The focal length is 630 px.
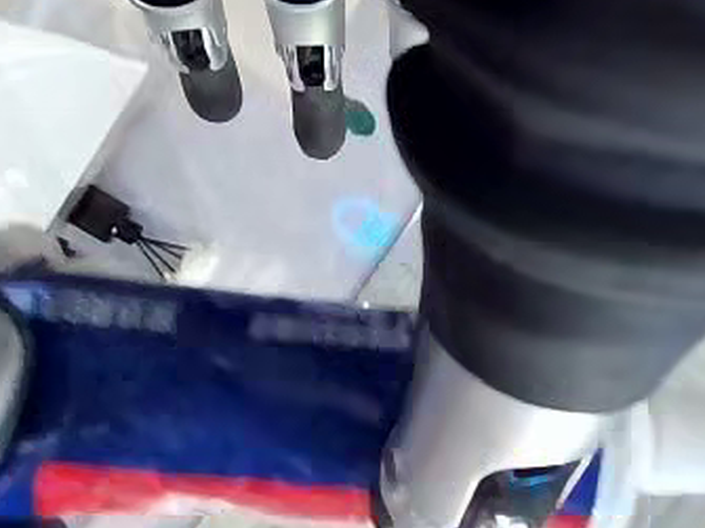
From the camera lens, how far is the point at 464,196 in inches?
2.54

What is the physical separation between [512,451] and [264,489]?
51 millimetres

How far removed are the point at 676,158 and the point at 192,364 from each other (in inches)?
3.79

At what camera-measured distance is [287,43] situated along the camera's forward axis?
0.167 m

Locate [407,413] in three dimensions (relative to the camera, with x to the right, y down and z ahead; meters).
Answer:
(0.009, 0.024, 0.103)

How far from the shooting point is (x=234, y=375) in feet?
0.402

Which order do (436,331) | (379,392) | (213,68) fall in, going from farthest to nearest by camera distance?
(213,68), (379,392), (436,331)

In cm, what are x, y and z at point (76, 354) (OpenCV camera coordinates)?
(-5.1, 1.7, 12.2)

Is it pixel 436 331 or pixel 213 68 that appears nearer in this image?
pixel 436 331

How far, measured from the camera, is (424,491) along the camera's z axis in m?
0.102

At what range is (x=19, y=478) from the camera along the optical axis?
0.119 meters

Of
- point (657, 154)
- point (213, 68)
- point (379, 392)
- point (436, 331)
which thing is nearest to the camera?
point (657, 154)

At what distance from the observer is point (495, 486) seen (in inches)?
3.70

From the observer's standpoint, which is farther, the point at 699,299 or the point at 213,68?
the point at 213,68

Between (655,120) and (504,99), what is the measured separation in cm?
1.4

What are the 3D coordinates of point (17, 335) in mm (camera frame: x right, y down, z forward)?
(-57, 12, 113)

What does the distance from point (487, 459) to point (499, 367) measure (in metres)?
0.019

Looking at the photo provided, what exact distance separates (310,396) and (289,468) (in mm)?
13

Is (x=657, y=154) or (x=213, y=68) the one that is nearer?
(x=657, y=154)

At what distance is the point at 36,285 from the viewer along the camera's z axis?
0.409ft

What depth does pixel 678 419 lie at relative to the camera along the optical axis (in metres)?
0.114

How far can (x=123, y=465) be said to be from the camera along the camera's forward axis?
0.119 meters

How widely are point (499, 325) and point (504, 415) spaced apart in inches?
0.70
